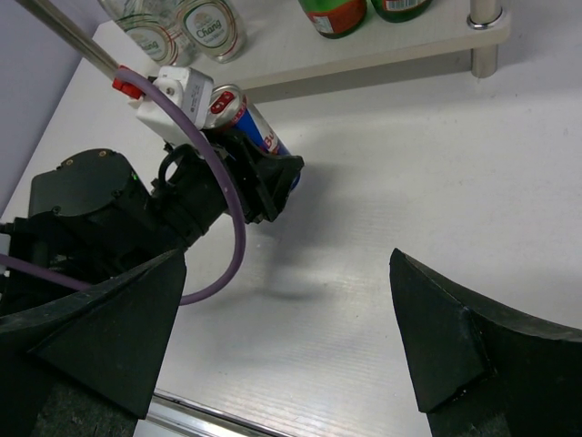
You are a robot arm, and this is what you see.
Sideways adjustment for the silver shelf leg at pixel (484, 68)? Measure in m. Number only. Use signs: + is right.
0.191
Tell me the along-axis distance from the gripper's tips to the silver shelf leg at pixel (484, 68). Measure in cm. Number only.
26.5
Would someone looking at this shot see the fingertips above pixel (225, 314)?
yes
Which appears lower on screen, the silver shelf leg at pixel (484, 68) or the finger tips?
the finger tips
